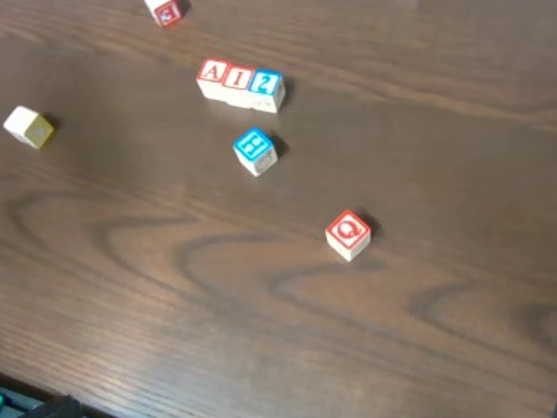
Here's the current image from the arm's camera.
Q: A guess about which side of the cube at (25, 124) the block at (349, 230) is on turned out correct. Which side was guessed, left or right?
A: right
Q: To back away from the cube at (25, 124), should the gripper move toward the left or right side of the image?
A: right
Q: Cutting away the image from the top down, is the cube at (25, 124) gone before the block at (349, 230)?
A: yes
